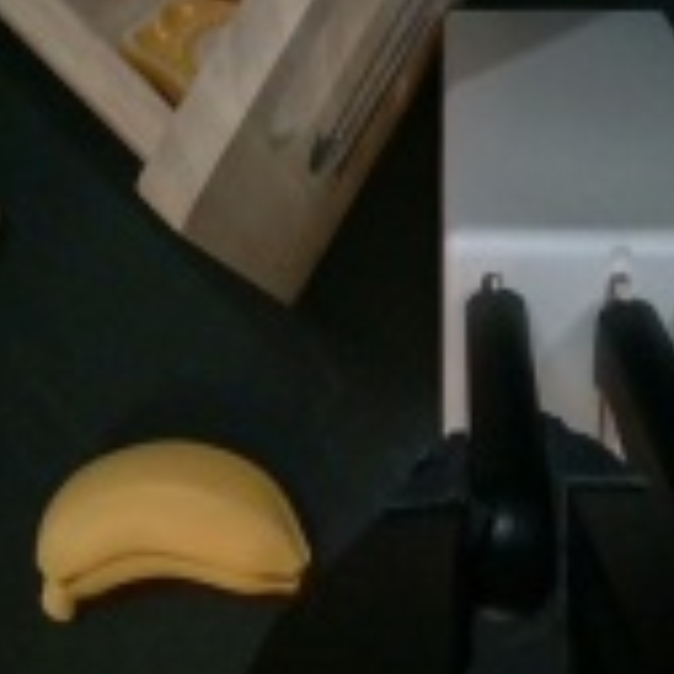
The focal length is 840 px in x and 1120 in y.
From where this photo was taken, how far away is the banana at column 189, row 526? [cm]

The estimated depth of the banana at column 189, row 526 from the camera is 27.3 centimeters.

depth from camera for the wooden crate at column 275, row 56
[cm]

The distance between the lens and the wooden crate at column 275, row 56 is 17.5 centimeters.

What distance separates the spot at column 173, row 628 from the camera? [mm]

The spot at column 173, row 628 is at a depth of 295 millimeters.

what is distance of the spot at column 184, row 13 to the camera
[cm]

Relative to the camera, the spot at column 184, row 13 sits at a depth of 29.7 centimeters.

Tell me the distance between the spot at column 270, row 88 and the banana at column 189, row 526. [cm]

Between the spot at column 270, row 88 and the banana at column 189, row 526, the distance is 12.9 centimeters.

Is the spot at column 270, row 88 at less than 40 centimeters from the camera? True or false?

True.

